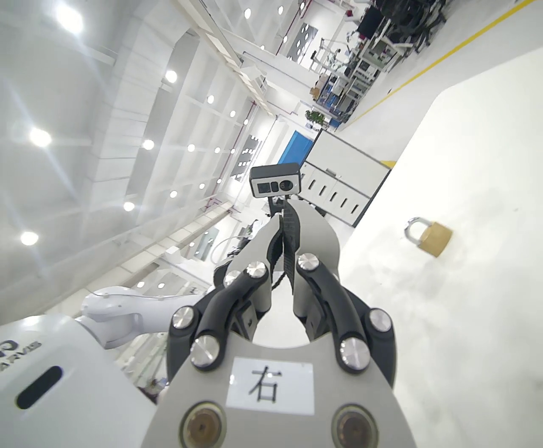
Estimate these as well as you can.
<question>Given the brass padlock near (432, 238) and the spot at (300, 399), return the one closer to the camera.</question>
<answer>the spot at (300, 399)</answer>
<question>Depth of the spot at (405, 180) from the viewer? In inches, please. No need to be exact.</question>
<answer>I'd say 17 in.</answer>
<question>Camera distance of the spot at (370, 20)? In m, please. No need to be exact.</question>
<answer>It's 3.16 m away.</answer>
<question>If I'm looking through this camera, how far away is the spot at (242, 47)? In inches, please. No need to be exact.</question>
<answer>159 in or so.</answer>
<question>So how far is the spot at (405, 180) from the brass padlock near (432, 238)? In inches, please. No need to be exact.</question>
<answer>Somewhere around 9 in.</answer>
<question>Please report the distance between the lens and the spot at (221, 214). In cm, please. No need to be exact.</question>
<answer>Estimated at 621 cm.</answer>
